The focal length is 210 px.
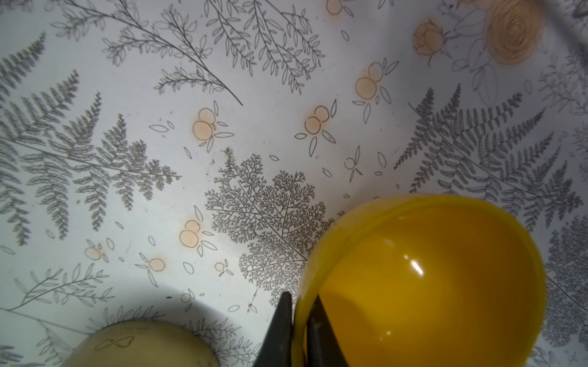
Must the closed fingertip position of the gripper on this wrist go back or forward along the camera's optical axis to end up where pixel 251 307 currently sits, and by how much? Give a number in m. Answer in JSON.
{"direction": "forward", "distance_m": 0.041}

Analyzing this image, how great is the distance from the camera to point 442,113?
0.423ft

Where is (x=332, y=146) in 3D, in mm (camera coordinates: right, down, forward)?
(22, -22, 123)

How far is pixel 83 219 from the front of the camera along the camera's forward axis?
4.43 inches

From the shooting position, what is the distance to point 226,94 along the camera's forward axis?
0.111 meters

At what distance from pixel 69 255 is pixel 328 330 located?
0.146 metres

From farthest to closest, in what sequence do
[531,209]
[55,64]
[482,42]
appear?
[531,209] > [482,42] > [55,64]

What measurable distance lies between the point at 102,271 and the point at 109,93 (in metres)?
0.093

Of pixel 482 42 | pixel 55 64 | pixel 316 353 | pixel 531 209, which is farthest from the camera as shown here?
pixel 531 209

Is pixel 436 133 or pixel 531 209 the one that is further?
pixel 531 209

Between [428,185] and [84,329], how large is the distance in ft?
0.759

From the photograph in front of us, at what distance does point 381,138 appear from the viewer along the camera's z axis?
0.126 m

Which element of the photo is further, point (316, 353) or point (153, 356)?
point (153, 356)

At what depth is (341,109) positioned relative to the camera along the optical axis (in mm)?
120

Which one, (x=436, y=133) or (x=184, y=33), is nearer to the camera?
(x=184, y=33)

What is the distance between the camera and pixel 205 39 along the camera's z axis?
0.343 ft

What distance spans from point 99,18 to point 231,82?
2.53 inches

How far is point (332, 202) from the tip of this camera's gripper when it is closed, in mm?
58

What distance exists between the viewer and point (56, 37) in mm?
97

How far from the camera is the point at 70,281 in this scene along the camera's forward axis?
11.8cm

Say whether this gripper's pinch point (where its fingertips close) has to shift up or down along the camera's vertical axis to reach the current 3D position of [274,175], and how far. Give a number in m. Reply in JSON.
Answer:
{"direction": "up", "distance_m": 0.056}

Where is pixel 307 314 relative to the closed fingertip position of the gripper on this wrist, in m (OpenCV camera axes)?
(0.003, -0.007, -0.022)

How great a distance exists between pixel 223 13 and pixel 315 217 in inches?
4.52

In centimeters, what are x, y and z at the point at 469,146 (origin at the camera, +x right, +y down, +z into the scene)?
(11.4, -2.4, 13.6)

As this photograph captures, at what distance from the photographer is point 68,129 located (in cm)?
10.4

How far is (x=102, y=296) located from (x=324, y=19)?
7.68 inches

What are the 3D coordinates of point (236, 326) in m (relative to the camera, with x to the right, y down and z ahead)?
(-0.040, 0.088, 0.137)
